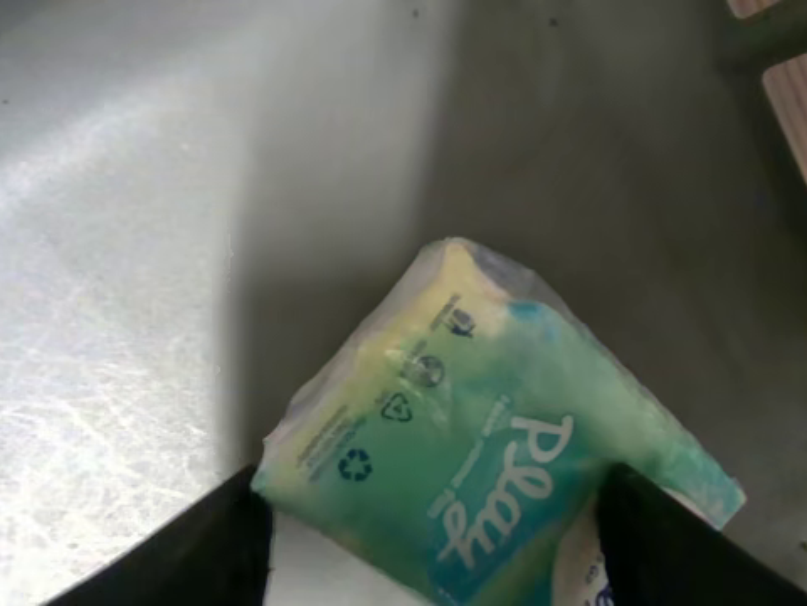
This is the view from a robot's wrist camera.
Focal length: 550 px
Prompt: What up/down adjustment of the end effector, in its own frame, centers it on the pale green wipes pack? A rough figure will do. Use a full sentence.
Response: Viewed through the wrist-mounted camera, the pale green wipes pack is displaced vertically from the gripper's boresight by 0.02 metres up.

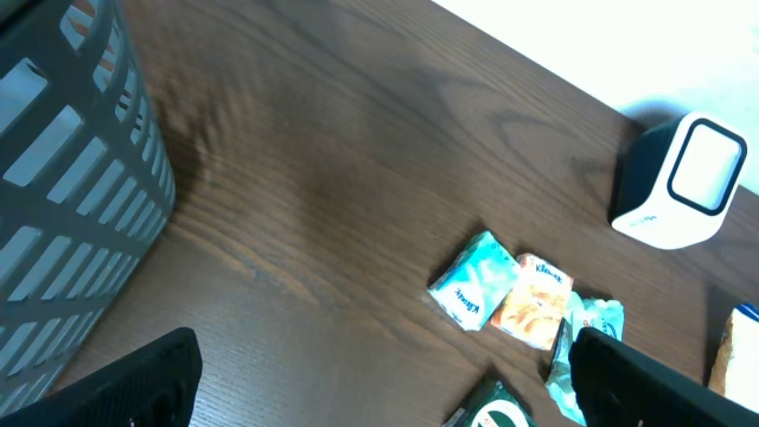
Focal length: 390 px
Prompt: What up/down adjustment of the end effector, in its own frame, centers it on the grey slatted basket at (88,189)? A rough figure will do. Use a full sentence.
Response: Viewed through the wrist-mounted camera, the grey slatted basket is displaced vertically from the gripper's boresight by 0.01 metres up.

